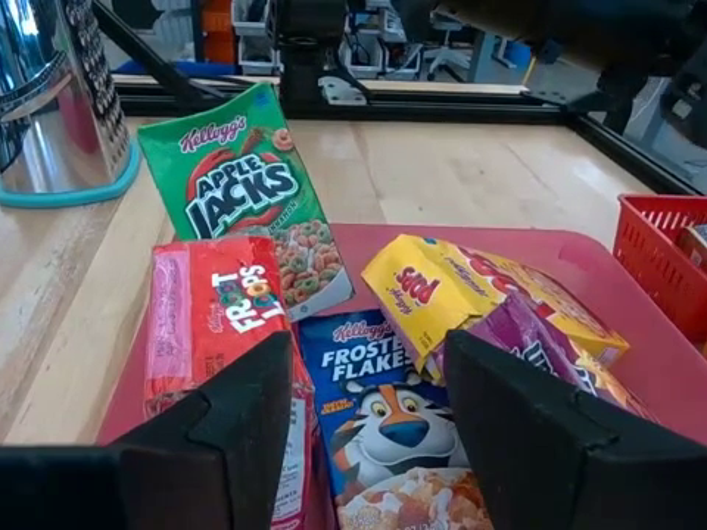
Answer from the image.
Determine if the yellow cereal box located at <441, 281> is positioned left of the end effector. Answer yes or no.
No.
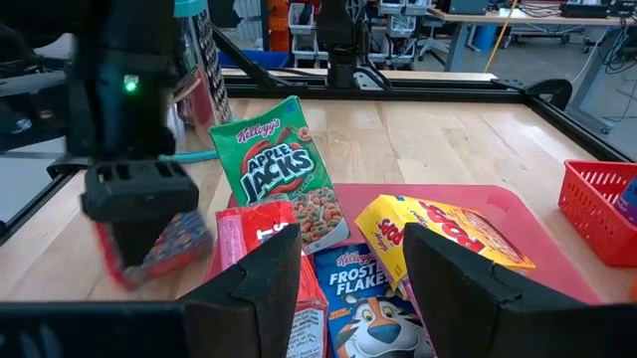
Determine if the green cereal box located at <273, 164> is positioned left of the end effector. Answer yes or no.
Yes.
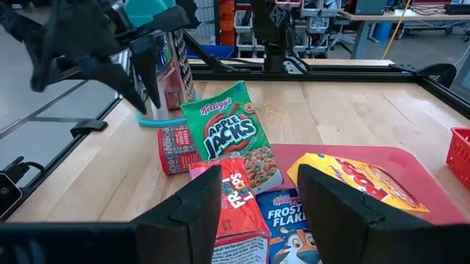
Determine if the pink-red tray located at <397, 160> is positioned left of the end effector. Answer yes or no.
No.
